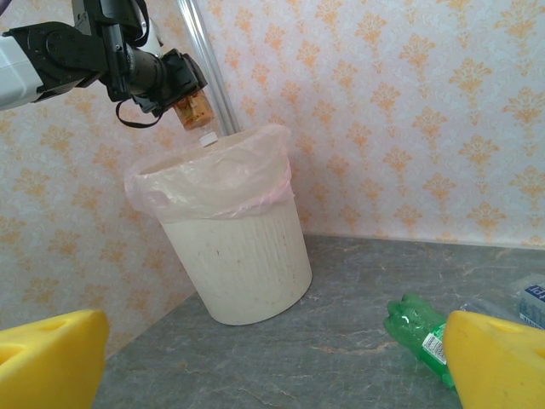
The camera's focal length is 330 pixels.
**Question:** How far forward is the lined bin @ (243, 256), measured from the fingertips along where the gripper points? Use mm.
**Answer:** That'd be 369 mm.

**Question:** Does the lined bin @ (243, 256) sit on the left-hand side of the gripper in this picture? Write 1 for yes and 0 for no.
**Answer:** 1

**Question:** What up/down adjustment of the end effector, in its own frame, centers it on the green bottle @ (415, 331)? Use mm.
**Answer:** It's 229 mm down in the gripper's frame.

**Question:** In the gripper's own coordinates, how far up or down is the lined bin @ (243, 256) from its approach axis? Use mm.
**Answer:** Move the gripper 236 mm down.

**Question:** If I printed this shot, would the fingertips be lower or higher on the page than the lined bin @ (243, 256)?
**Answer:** In the shot, the fingertips appear lower than the lined bin @ (243, 256).

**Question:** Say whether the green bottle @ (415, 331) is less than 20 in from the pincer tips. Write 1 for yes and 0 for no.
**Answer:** 1

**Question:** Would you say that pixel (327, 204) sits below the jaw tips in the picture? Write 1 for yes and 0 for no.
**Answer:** 0.

